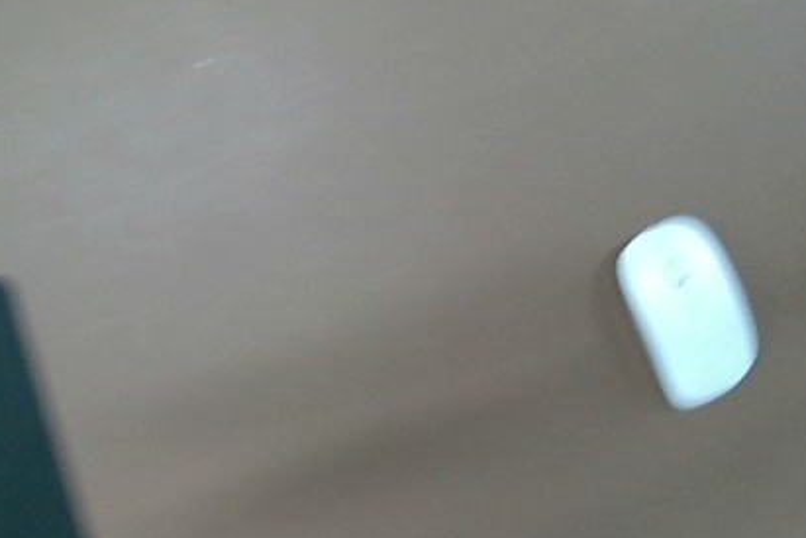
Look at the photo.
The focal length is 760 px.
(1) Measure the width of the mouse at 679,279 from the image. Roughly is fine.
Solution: 7 centimeters
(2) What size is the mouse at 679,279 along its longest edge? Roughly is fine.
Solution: 11 centimeters
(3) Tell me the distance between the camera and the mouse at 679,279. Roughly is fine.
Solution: 45 centimeters
